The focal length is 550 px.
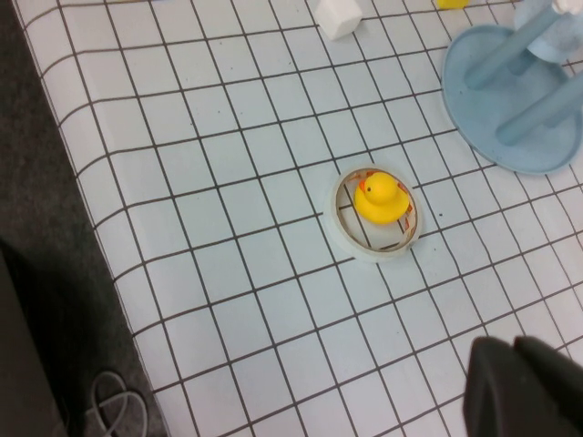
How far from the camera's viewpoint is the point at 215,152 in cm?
47.8

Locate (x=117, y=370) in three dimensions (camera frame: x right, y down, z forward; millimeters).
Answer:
(-335, 291, 1112)

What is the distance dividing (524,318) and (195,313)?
313mm

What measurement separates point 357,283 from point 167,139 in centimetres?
20.5

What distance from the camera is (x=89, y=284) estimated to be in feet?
3.766

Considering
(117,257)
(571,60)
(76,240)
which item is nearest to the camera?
(117,257)

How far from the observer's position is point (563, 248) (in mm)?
568

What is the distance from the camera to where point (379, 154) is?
0.530 metres

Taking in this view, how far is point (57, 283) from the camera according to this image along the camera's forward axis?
1.133 meters

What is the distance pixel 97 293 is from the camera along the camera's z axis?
1146mm

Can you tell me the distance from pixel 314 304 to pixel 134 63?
26.0 centimetres

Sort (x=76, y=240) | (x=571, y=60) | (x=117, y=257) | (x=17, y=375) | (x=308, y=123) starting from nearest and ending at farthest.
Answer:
(x=117, y=257) < (x=308, y=123) < (x=571, y=60) < (x=17, y=375) < (x=76, y=240)

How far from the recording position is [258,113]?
50.2 cm

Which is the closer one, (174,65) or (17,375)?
(174,65)

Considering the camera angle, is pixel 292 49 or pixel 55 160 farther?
pixel 55 160

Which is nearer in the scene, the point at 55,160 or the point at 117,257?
the point at 117,257

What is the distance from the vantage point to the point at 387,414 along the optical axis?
0.452 m

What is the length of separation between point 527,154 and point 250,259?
0.331 meters

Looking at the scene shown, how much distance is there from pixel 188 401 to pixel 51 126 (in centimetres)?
97.9

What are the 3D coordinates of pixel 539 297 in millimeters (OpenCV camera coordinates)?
(248, 70, 540)

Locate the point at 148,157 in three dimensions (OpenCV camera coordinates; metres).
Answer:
(-0.113, -0.057, 0.458)

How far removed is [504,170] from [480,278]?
4.90 inches

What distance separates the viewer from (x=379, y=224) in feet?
1.632
